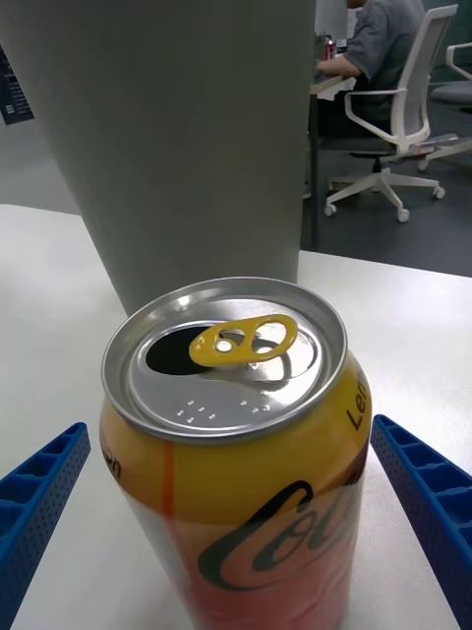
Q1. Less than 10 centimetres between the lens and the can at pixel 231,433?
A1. Yep.

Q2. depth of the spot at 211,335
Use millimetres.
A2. It's roughly 93 millimetres from the lens.

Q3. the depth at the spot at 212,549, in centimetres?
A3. Somewhere near 7.8 centimetres.

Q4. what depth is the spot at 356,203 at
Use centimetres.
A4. Estimated at 227.2 centimetres.

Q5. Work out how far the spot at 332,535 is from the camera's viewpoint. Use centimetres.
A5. Depth: 8.7 centimetres.

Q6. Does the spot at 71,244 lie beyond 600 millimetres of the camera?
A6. Nope.

